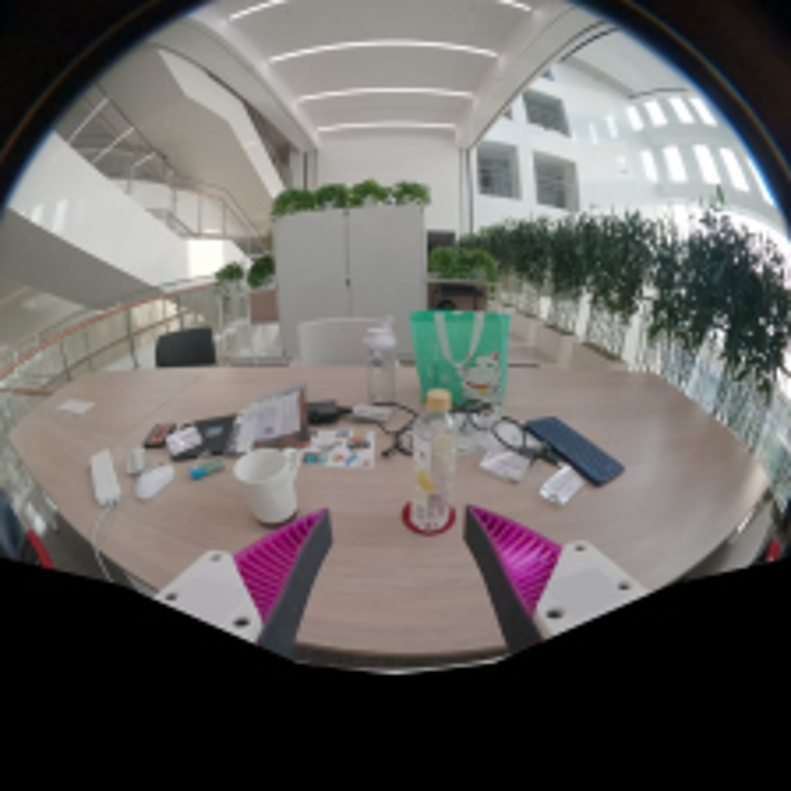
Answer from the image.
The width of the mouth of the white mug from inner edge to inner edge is 0.077m.
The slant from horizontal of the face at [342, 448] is 1°.
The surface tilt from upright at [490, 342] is 6°.
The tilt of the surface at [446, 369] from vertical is 1°.
